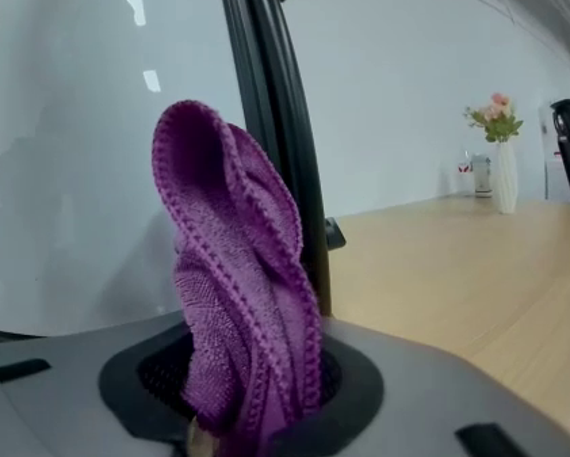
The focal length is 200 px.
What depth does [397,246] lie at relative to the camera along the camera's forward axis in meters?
0.501

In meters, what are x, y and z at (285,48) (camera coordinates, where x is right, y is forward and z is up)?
(0.005, 0.104, 0.115)

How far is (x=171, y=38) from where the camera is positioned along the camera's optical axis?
0.095 metres

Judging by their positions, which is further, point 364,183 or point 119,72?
point 364,183

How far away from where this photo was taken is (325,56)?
68.0 centimetres

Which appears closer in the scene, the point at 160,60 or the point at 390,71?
the point at 160,60

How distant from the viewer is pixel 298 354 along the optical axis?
0.066 meters

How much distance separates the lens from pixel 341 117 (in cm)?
74.3

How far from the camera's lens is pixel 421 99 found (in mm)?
803

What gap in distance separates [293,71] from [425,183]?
3.337 feet

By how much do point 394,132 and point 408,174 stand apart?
0.192 m

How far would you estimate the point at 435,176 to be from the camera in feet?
2.905

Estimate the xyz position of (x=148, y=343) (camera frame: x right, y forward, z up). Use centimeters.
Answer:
(-4.5, 5.7, -4.2)

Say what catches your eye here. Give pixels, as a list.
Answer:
- purple cloth (240,290)

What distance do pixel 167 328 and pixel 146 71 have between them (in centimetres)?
16.0

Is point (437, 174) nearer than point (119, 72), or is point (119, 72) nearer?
point (119, 72)

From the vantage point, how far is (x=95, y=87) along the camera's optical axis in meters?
0.091

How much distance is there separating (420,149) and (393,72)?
1.214 ft
